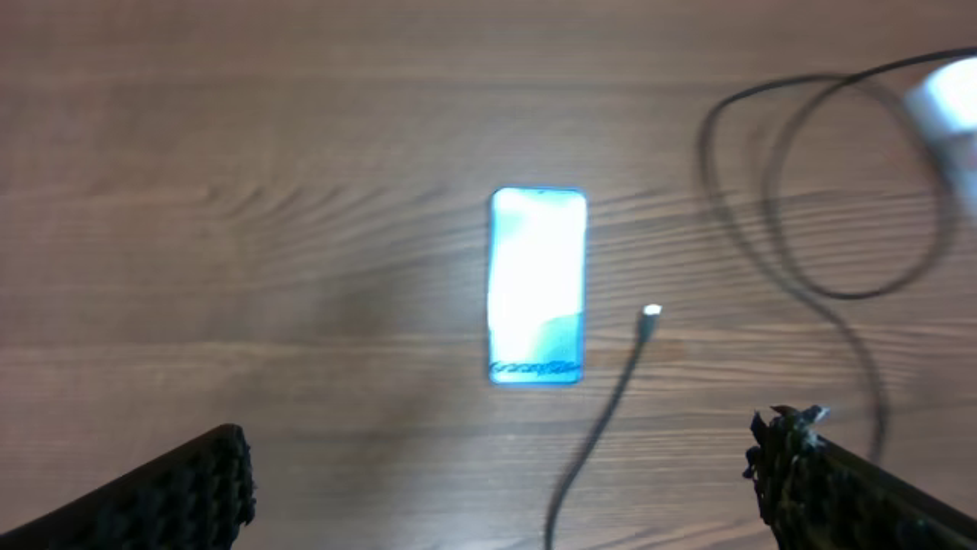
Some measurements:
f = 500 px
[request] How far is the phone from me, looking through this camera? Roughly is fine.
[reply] 16 inches
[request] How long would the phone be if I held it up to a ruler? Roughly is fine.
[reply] 6 inches
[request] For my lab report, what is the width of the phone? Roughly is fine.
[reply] 3 inches
